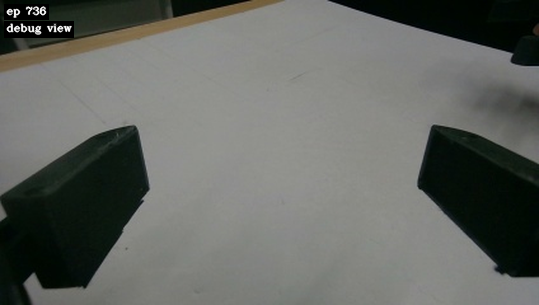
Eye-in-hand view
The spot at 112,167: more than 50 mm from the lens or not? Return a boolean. True
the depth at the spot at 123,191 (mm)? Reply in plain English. Somewhere near 75 mm.
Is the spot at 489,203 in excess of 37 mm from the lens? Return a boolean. True
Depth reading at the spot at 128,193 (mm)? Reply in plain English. The spot at 128,193 sits about 76 mm away.
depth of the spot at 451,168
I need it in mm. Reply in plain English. Somewhere near 75 mm.
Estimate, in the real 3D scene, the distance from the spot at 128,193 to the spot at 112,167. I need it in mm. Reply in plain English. It's about 10 mm.
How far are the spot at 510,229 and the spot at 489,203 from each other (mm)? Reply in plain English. It comes to 7 mm.
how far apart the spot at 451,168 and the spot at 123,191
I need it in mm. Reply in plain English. It's about 90 mm.
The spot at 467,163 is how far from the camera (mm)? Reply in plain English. Maybe 71 mm.
